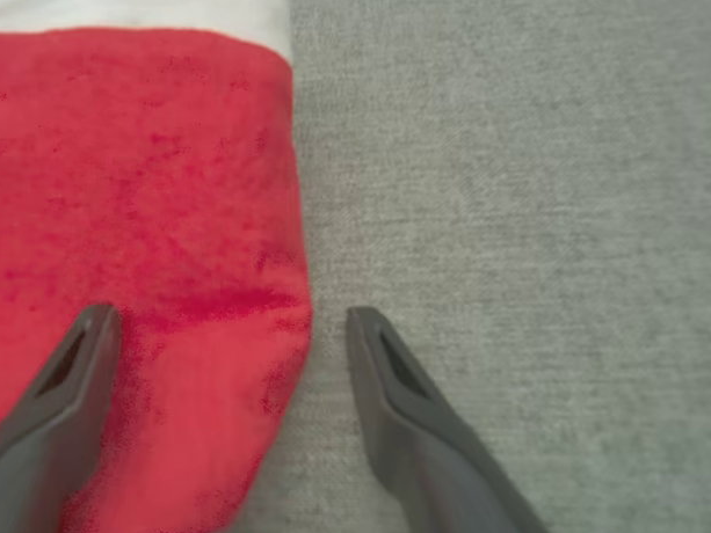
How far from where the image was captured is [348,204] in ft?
0.419

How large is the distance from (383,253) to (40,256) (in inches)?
2.61

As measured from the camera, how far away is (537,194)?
129 mm

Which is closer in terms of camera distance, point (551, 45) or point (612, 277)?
point (612, 277)

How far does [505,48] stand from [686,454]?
10.4cm

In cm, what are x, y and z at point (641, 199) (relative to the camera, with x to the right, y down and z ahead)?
(5.4, -1.3, 12.9)

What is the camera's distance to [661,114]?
143 mm

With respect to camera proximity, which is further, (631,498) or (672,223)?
(672,223)

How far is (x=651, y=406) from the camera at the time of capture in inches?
4.08

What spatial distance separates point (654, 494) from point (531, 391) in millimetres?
21

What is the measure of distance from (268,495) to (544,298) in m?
0.061

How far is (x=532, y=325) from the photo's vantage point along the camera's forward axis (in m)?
0.111

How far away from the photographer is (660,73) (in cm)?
15.2

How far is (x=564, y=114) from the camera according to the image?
0.471 feet

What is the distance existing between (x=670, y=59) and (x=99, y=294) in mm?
142

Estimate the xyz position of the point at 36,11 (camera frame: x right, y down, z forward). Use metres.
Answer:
(-0.062, -0.051, 0.103)

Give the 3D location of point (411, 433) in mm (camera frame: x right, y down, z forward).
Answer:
(7, 23, 83)

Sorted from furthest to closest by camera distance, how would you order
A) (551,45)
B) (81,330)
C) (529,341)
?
1. (551,45)
2. (529,341)
3. (81,330)

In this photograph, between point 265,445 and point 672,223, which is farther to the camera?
point 672,223

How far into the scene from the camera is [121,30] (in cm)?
10.4

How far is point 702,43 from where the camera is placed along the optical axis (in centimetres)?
15.9

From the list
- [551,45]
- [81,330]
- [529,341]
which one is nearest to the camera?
[81,330]

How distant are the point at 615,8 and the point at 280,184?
11.5 centimetres
